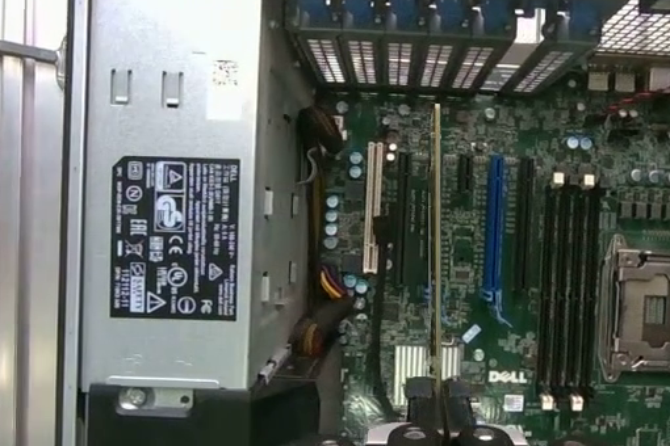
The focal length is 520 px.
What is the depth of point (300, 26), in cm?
24.2
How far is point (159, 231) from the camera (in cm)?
20.5
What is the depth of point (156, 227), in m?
0.205
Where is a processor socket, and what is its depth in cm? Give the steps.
Pixel: (653, 297)
Edges: (652, 372), (656, 252)
Span in pixels = √((656 − 652)² + (372 − 252)²) = 120 px
True span ≈ 8.3 cm
Distance from the camera = focal length × true span / span in pixels = 520 × 8.3 / 120 = 36.0 cm
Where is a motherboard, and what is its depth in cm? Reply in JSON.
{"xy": [610, 310], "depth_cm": 35.2}
